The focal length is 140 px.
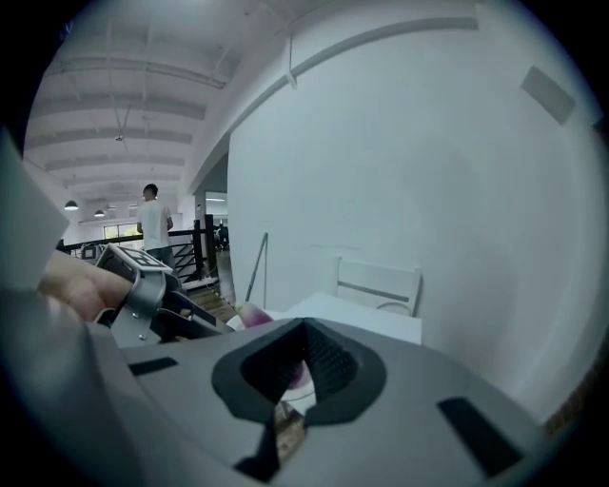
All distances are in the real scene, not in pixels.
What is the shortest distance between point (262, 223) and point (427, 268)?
1010 millimetres

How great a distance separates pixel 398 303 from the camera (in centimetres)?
47.5

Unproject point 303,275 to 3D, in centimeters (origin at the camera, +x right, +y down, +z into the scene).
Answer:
(-1.6, 17.7, 82.3)

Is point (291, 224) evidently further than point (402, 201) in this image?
Yes

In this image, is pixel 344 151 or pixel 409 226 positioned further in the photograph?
pixel 344 151

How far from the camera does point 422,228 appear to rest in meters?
0.427

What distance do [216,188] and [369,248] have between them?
458.6 centimetres

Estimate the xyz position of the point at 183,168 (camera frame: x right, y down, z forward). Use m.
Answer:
(-4.442, -2.768, 3.900)

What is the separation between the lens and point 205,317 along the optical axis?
133 mm

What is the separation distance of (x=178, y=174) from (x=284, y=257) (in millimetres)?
6234

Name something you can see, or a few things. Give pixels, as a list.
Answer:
- person [152, 224]

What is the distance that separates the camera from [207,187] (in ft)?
11.479

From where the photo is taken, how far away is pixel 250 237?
1.162 meters

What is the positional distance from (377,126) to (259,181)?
0.858 m

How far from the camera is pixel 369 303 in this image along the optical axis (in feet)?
1.807

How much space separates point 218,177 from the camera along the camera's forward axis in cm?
279.3

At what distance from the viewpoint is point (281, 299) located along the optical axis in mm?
989

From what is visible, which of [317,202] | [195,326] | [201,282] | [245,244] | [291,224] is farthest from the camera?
[201,282]
